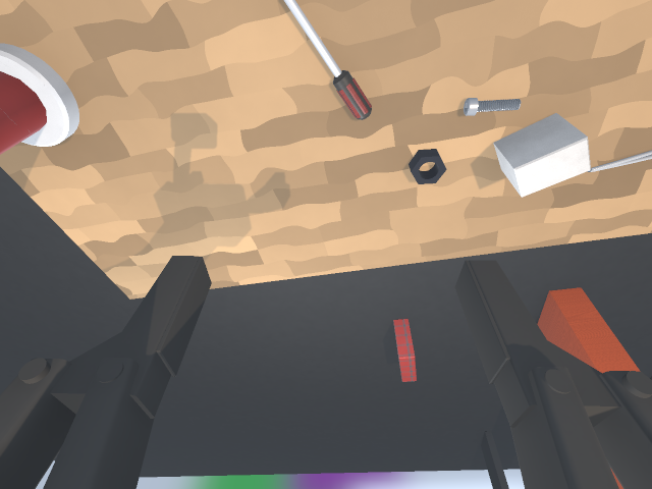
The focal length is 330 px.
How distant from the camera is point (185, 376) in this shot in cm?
234.1

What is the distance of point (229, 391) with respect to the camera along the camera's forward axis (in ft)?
8.16

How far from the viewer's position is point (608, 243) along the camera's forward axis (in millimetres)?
1389

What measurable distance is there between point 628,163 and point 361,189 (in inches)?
11.01

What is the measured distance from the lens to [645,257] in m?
1.43

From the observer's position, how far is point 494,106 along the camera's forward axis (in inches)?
11.90

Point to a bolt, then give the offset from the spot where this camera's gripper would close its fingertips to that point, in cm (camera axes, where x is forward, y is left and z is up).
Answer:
[489, 105], offset (20.7, -14.9, 13.6)

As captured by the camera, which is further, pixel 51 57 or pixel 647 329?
pixel 647 329

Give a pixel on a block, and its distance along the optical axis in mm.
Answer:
(543, 154), 289 mm

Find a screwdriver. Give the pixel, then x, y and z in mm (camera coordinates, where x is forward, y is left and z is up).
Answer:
(340,76), at (287, -13, 146)

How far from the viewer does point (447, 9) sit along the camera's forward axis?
265 millimetres

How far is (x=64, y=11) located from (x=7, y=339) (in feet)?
8.77

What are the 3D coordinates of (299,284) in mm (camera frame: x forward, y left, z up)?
(1631, 134, -200)

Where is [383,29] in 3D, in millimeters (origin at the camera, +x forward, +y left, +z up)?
(275, -48, 181)

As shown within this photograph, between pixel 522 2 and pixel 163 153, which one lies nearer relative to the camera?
pixel 522 2

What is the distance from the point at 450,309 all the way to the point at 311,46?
1.67 m

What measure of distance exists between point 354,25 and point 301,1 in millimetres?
47

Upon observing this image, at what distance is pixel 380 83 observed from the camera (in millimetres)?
303

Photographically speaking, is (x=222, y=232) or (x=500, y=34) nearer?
(x=500, y=34)

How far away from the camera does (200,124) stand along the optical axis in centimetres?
33.6

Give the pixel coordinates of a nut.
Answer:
[430,173]
